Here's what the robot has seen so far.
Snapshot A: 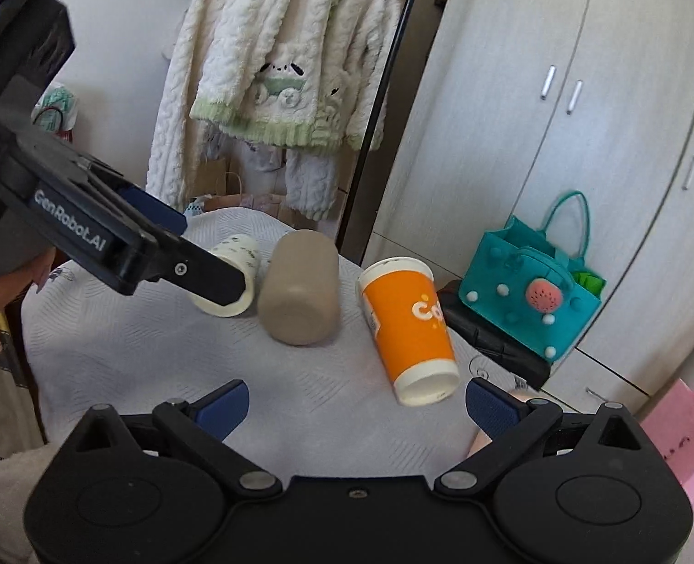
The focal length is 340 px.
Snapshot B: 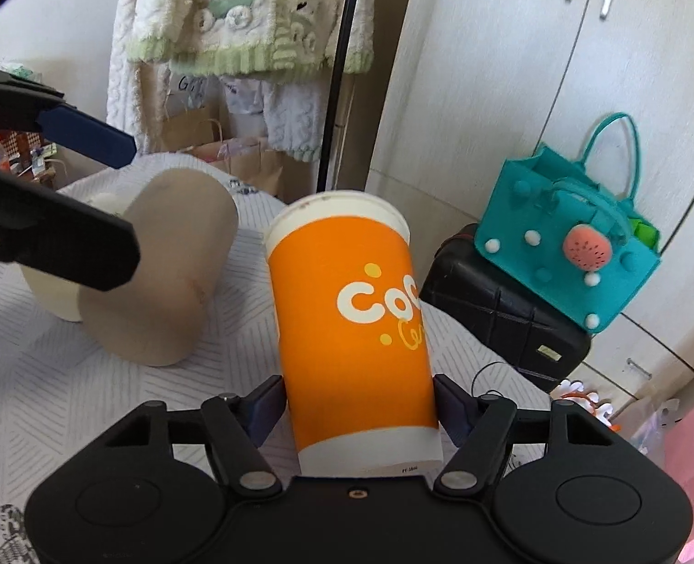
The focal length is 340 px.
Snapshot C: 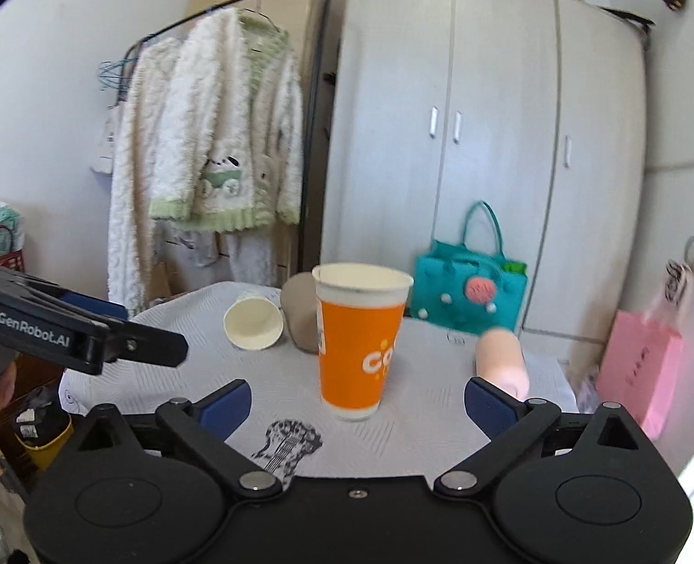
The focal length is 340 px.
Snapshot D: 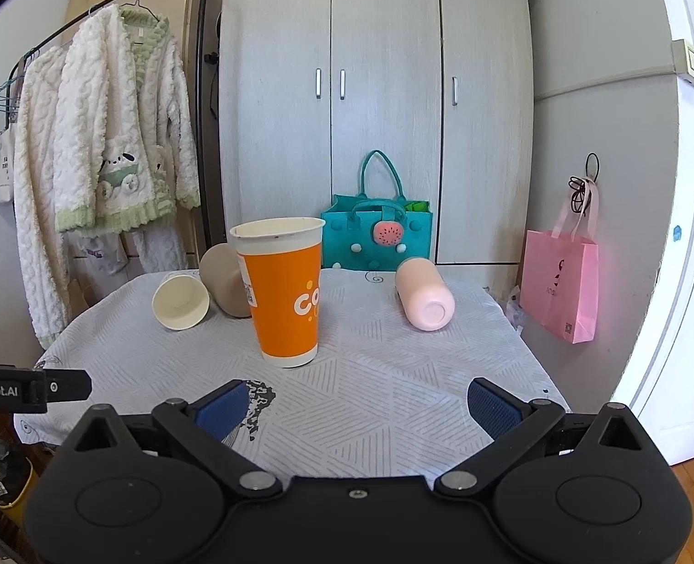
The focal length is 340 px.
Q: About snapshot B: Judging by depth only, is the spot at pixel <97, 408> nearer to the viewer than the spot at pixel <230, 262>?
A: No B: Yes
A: B
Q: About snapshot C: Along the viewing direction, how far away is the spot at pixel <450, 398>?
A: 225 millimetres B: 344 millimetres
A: B
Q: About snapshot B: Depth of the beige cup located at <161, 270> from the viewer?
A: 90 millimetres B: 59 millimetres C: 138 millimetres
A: C
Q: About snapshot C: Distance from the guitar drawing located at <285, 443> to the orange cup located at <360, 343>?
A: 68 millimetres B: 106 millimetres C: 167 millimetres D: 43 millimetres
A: B
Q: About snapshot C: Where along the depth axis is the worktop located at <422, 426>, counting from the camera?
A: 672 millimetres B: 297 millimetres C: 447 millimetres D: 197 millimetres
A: B
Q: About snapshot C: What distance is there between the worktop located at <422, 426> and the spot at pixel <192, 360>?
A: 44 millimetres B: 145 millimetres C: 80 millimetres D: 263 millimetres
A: D
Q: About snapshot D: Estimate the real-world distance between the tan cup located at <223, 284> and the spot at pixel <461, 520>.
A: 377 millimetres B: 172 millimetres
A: A
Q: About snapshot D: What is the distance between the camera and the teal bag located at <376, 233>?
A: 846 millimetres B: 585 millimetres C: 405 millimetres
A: A
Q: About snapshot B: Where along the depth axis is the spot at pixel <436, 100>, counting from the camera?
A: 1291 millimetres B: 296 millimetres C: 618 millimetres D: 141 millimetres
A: C
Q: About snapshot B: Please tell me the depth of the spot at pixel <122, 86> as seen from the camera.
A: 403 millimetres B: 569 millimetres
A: B
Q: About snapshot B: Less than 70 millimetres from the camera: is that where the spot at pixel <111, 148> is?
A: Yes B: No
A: B
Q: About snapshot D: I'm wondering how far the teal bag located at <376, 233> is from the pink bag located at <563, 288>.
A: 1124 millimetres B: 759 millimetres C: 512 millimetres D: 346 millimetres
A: C
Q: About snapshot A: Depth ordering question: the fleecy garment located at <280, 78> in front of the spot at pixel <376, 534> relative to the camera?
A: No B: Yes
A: A
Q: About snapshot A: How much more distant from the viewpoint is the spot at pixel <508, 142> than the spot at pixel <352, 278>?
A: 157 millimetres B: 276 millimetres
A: B
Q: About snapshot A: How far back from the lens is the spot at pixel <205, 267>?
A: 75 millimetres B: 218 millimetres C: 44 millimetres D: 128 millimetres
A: D
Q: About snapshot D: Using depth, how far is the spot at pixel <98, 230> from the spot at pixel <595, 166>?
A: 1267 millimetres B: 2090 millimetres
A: A
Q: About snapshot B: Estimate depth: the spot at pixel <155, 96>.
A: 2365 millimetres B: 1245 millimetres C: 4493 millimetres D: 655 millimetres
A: D
